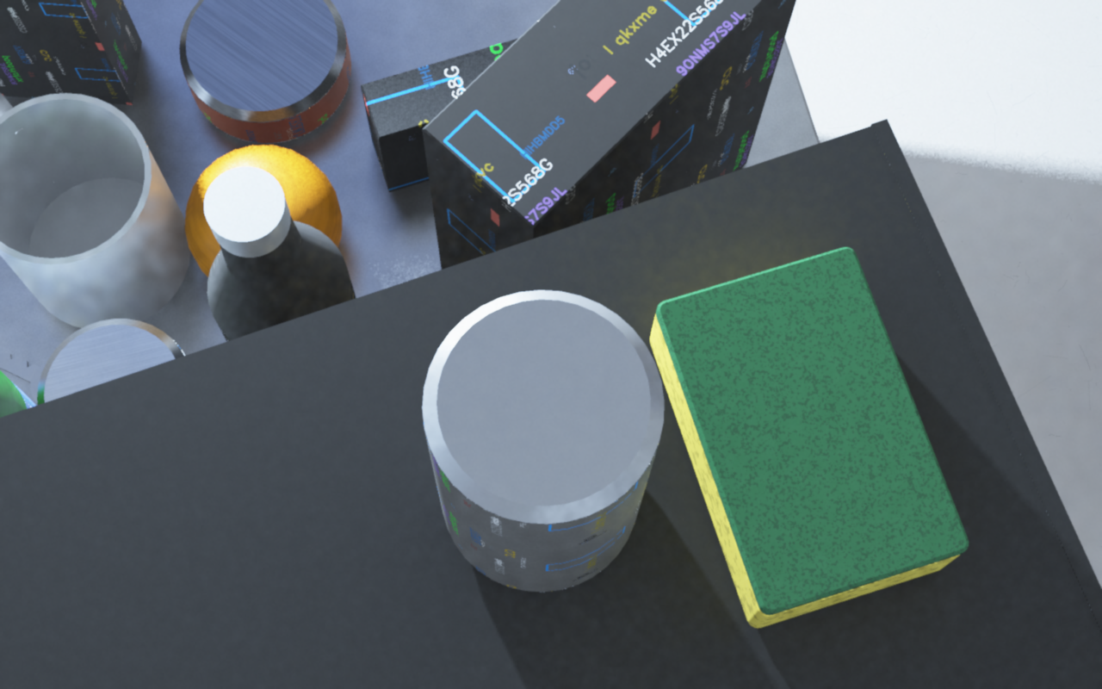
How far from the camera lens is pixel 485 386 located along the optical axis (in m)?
0.470

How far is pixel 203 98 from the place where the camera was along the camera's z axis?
0.874m

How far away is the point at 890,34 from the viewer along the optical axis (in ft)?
6.058

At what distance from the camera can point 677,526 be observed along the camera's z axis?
1.913ft

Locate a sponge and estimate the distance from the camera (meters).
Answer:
(804, 437), 0.556 meters

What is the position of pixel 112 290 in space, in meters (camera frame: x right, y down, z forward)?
(-0.208, -0.026, 0.823)

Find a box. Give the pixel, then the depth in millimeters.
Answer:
[599,116], 676 millimeters

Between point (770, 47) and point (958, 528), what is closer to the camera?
point (958, 528)

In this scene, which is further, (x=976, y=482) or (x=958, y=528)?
(x=976, y=482)

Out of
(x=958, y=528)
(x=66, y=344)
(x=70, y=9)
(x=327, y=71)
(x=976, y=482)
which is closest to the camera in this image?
(x=958, y=528)

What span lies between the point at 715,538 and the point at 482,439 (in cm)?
14.4

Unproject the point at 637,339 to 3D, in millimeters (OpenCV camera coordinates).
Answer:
(24, -1, 477)

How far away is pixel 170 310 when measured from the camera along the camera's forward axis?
0.875 meters

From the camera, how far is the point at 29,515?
0.581 m

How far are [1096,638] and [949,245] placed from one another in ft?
4.067

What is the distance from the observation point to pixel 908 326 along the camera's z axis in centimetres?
60.5

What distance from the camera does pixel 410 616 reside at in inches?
22.56

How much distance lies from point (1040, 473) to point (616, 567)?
0.148 metres

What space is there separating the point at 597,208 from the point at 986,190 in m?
1.163
